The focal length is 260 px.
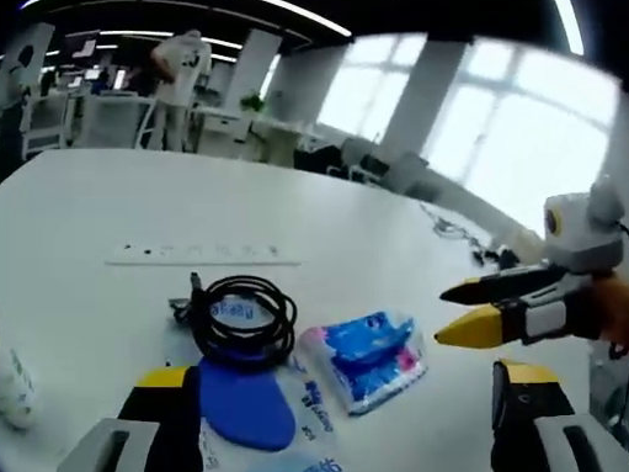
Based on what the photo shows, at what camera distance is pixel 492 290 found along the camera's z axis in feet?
0.612

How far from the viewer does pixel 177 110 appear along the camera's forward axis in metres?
1.929

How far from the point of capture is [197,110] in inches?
89.58

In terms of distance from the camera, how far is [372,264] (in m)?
0.488

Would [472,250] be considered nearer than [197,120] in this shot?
Yes

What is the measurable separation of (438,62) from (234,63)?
444.7 cm

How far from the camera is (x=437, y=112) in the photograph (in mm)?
2294

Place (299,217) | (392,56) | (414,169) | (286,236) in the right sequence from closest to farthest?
1. (286,236)
2. (299,217)
3. (414,169)
4. (392,56)

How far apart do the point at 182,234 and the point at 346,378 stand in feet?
1.013

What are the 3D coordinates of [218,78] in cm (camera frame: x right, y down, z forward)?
(-217.5, -347.5, 472.0)

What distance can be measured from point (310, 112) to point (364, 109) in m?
1.352

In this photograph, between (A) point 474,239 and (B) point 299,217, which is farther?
(A) point 474,239

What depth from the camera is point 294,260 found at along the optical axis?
0.409m

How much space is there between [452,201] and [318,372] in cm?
237.2

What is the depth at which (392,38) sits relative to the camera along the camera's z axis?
2.810 m

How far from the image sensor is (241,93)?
479.1cm

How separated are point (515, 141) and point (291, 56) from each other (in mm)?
5264

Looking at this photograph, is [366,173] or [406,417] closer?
[406,417]

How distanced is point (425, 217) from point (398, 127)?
6.898 ft

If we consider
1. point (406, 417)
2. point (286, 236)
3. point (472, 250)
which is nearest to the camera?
point (406, 417)

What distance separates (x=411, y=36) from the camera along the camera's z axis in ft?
8.324

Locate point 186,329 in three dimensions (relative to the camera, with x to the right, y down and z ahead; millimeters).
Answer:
(-121, 84, 211)

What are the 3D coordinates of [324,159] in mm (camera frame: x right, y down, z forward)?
(88, -746, 2483)
